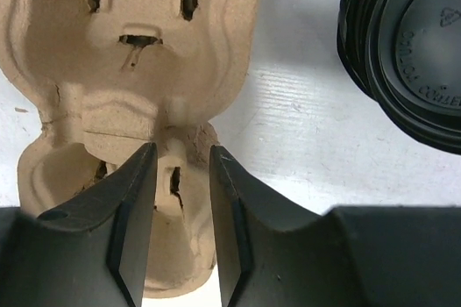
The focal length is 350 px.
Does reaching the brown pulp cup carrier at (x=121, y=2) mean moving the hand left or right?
left
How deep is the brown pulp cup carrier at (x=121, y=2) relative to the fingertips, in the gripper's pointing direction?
6.8 centimetres
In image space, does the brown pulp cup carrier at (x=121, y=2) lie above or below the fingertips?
above
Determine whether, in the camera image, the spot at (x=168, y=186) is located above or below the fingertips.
below
